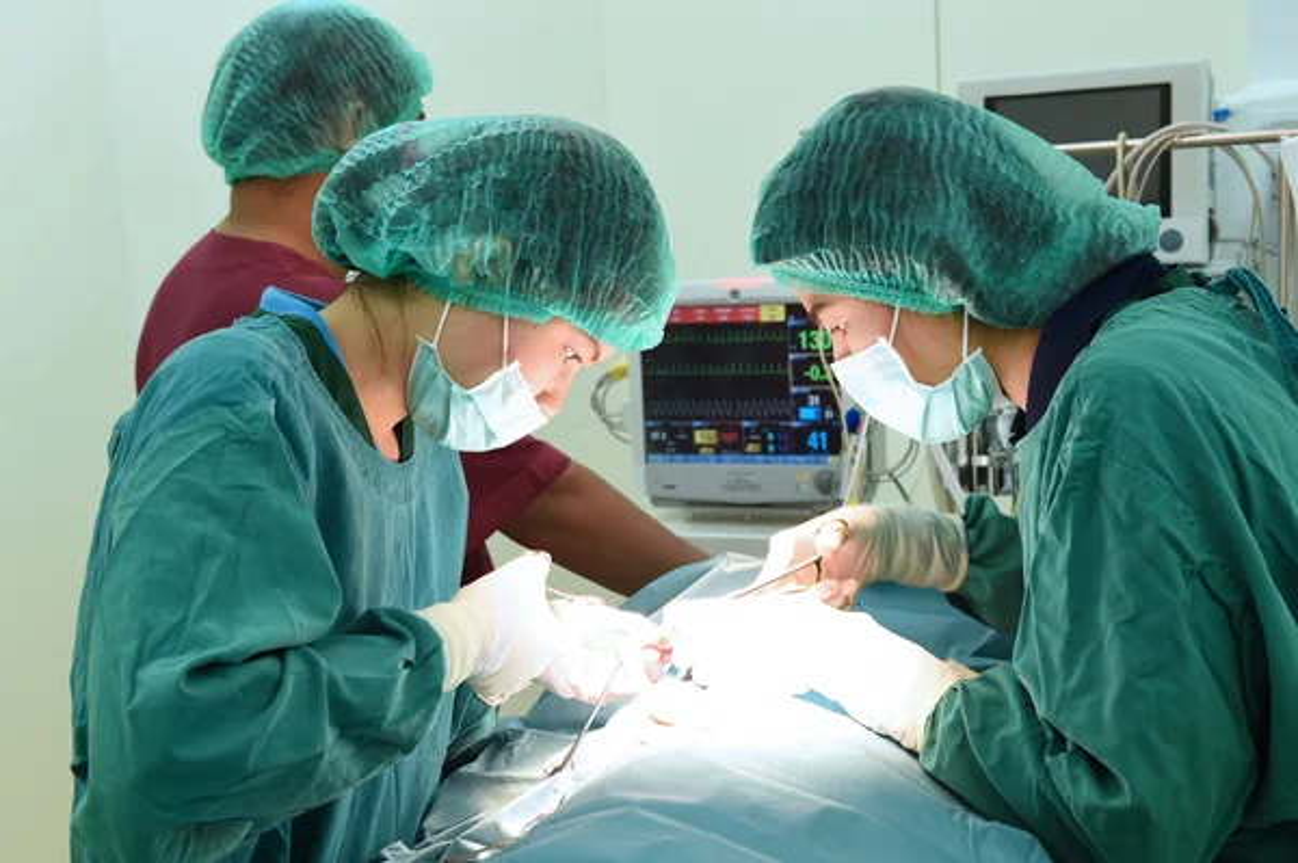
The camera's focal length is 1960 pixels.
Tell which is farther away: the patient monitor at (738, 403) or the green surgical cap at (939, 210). The patient monitor.
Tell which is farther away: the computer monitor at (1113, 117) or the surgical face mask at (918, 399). The computer monitor.
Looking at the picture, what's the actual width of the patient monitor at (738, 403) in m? 0.27 m.
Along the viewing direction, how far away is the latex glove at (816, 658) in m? 1.63 m.
